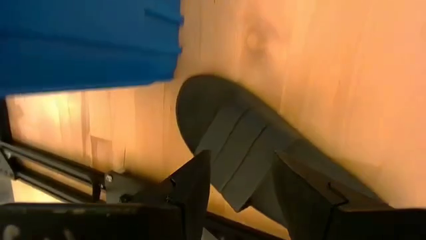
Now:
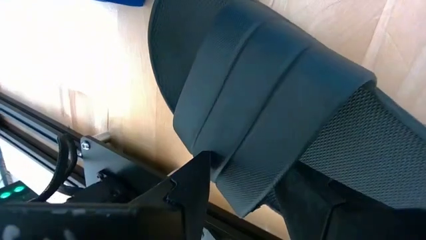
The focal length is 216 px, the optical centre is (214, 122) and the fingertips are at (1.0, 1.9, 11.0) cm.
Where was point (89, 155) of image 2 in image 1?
[111, 185]
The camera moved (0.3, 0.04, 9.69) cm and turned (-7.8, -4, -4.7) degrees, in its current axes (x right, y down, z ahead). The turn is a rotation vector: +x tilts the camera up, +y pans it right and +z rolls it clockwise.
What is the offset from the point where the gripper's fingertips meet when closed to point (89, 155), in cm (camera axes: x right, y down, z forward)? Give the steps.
Match in image 1: (111, 185)
Lens distortion: small
Without the rotation = (111, 185) rotated by (7.8, 4, 4.7) degrees = (128, 145)
Disparity in x = 128 - 89 = 39 px
Pixels from centre = 128 - 214 = -86 px
Depth = (focal length * move right - pixels from centre * move ahead) / disparity = (216 * 0.3 - (-86) * 9.69) / 39 = (64.8 - (-833.34)) / 39 = 898.14 / 39 = 23.0 cm
Right of the camera: about -13.5 cm
Down from the camera: about 3.5 cm
Offset = (right, down, depth) - fingertips = (-13.5, 3.5, 23.0) - (1.0, 1.9, 11.0) = (-14.5, 1.6, 12.0) cm
Would closing now pinch that exact spot? no
